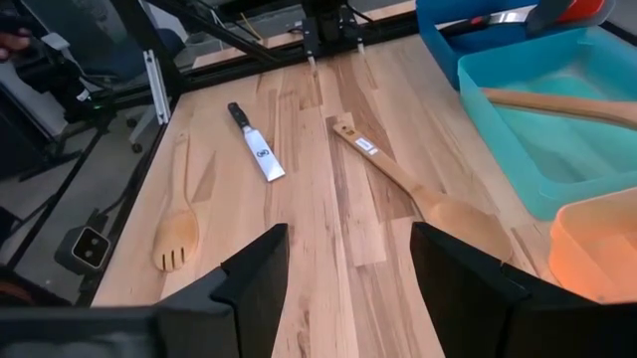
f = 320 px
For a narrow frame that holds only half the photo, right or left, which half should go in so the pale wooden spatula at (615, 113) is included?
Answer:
right
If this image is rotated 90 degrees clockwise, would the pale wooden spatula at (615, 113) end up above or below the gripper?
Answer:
below
